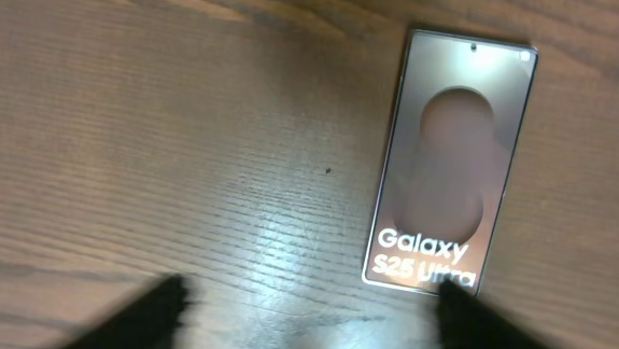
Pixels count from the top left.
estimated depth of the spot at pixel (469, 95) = 22 centimetres.
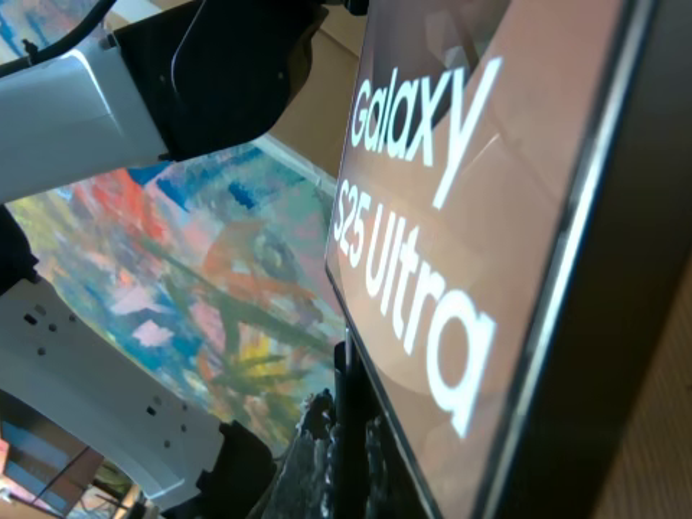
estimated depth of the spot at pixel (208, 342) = 128 centimetres.
